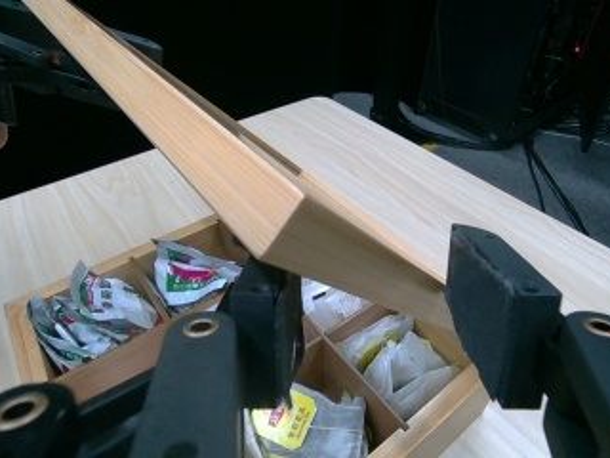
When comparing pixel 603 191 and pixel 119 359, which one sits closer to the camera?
pixel 119 359

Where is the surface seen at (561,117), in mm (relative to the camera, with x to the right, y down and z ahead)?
(1218, -530, 1863)

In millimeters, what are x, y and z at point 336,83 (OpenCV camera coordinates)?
(137, -620, 1752)

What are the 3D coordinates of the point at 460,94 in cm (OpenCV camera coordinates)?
(65.5, -56.5, 168.9)

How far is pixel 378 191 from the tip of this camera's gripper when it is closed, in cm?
38.4

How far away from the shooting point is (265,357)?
0.07 m

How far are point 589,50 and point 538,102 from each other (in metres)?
0.33

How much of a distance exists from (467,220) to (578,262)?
0.11m

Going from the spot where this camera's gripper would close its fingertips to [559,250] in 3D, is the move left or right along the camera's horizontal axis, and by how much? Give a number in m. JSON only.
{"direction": "right", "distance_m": 0.240}

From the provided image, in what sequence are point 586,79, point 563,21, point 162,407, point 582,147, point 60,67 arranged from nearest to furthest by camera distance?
point 162,407
point 60,67
point 582,147
point 563,21
point 586,79

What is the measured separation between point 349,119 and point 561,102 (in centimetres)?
168.7

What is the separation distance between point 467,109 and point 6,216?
166.8 cm

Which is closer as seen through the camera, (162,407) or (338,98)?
(162,407)

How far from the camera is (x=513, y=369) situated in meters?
0.07

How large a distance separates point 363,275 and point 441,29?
1.79 meters

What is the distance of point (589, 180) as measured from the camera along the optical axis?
1.54 meters

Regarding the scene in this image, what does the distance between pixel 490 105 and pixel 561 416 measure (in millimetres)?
1796

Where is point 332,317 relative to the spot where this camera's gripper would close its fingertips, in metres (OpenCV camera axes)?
(0.001, 0.054, 0.172)

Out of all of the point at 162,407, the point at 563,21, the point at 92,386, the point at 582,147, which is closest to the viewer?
the point at 162,407

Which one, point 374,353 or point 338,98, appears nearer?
point 374,353

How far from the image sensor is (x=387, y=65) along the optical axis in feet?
5.14

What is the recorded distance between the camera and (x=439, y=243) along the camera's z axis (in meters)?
0.41

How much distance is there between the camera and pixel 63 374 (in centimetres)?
25.9

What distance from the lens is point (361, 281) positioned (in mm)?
86

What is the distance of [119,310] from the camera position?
0.28 meters

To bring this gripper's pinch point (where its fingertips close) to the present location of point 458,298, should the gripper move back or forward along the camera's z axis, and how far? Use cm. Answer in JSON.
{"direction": "back", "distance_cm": 2.1}

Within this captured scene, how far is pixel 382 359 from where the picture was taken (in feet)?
0.78
